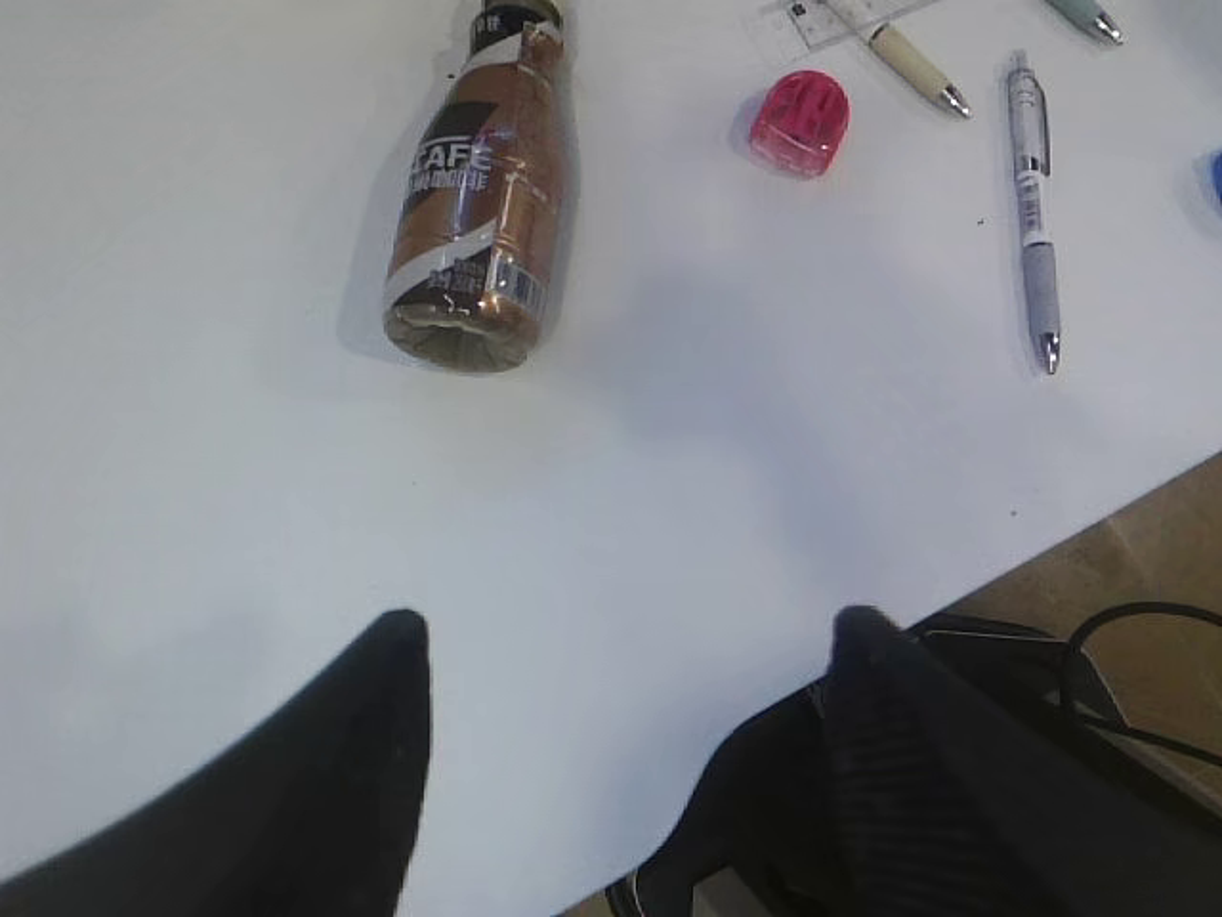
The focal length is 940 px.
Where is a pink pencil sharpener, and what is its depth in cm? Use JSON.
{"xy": [799, 125], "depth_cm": 39.3}
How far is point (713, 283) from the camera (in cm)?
39.0
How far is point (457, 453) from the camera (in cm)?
36.7
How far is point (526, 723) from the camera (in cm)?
34.5
